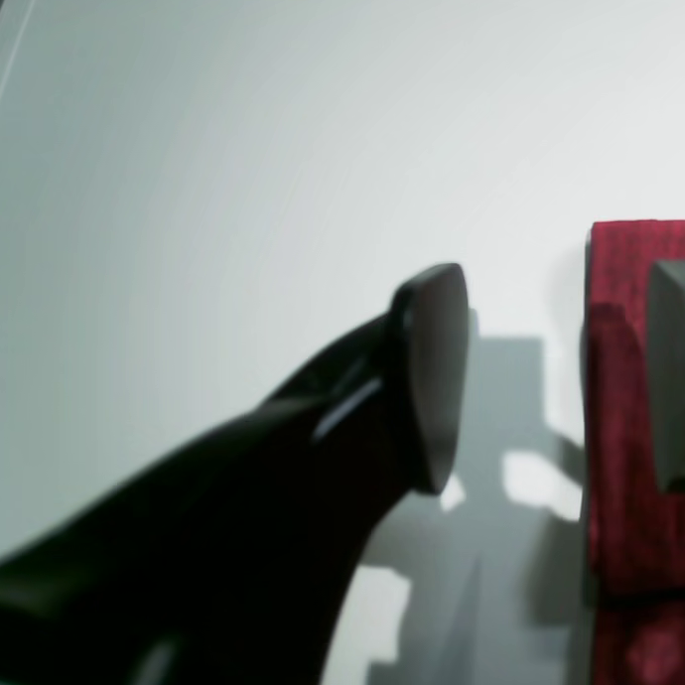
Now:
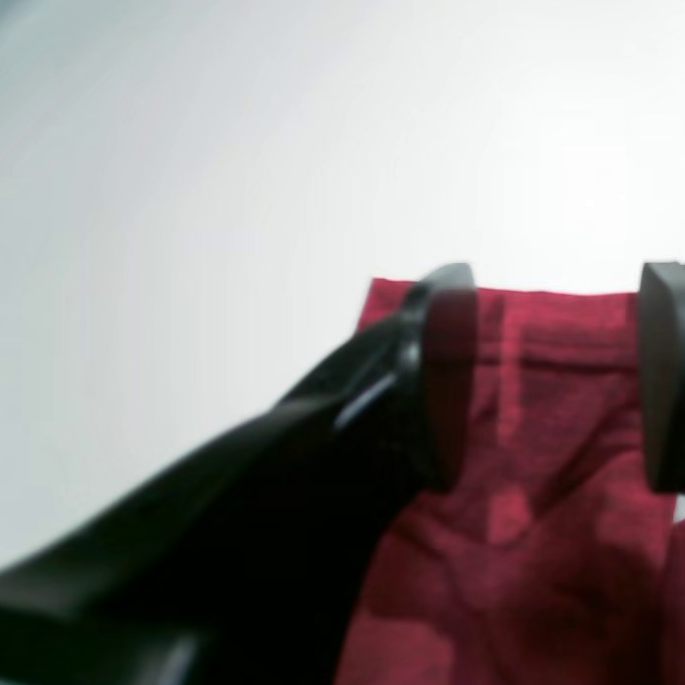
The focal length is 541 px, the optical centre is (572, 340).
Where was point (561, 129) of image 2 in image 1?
out of view
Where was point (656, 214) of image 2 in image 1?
out of view
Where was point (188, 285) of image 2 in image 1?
out of view
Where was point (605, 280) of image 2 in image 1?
out of view
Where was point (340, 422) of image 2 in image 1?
on the gripper
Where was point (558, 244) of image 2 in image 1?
out of view
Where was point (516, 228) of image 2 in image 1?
out of view
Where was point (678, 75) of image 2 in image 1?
out of view
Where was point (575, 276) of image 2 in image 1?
out of view
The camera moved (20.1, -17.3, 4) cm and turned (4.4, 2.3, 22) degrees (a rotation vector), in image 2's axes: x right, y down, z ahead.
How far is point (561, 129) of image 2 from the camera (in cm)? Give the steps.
In image 1: out of view, so can't triangulate
Depth by eye: about 17.0 cm
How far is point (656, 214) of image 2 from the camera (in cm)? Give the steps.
In image 1: out of view, so can't triangulate
Depth by eye: about 15.4 cm
